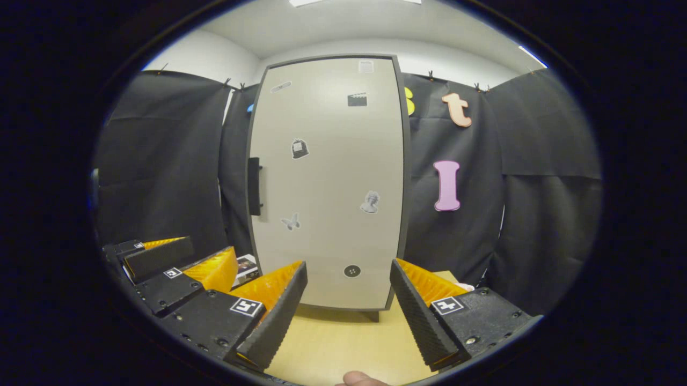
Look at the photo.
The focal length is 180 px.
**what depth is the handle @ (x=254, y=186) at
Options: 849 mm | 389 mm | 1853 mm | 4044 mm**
389 mm

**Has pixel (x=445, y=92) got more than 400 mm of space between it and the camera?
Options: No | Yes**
Yes

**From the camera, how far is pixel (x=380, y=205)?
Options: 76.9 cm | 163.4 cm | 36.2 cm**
36.2 cm

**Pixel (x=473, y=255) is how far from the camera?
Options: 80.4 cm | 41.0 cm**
80.4 cm

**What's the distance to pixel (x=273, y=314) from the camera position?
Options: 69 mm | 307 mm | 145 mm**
69 mm

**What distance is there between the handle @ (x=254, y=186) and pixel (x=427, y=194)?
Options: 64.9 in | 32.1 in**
32.1 in

